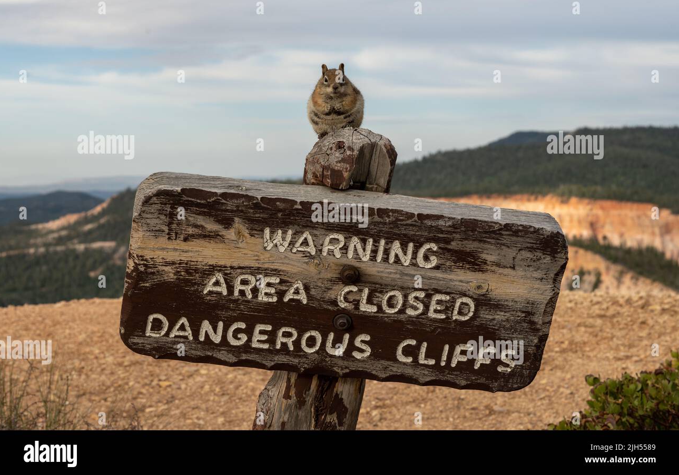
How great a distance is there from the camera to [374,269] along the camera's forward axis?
233cm

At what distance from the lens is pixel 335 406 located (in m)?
2.68

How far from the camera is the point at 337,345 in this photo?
2417 mm

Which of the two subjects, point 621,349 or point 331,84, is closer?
point 331,84

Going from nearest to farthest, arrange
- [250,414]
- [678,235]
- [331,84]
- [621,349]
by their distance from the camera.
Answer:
[331,84], [250,414], [621,349], [678,235]

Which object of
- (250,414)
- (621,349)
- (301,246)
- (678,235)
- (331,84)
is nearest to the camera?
(301,246)

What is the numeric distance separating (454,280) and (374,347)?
406 mm

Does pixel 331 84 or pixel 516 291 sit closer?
pixel 516 291

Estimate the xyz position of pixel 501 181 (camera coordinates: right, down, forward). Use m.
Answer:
(9.66, -3.34, 37.38)

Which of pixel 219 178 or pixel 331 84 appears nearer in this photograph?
pixel 219 178

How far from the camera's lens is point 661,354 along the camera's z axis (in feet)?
25.5

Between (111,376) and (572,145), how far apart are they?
580 centimetres

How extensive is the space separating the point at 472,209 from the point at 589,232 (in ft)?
100

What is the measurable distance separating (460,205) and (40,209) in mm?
60614

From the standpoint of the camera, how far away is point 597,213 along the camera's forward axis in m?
30.4

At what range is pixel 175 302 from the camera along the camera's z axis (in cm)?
240

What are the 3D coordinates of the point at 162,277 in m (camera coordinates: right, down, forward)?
(-0.67, 0.15, 2.38)

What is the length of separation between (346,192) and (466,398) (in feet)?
17.4

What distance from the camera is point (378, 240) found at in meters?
2.31

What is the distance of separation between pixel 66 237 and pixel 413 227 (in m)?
37.4

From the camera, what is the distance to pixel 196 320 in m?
2.42

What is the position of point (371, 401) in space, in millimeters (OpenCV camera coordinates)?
(366, 1869, 7138)

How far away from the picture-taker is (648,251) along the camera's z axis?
2518 cm
